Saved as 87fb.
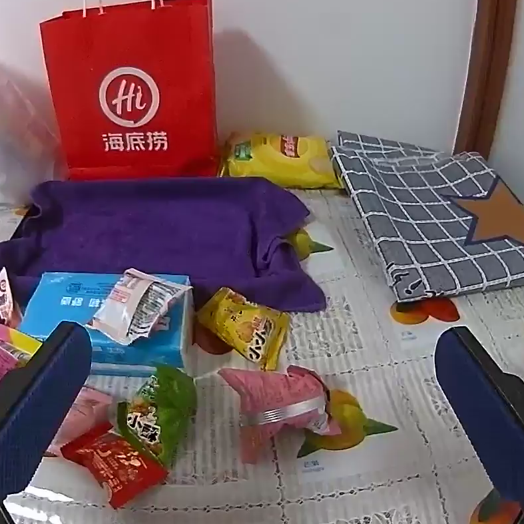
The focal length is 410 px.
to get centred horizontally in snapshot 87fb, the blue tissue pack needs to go right.
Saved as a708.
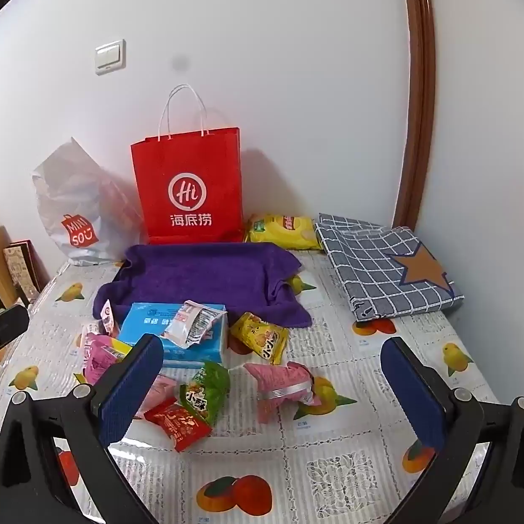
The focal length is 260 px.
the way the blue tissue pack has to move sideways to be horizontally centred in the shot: right.
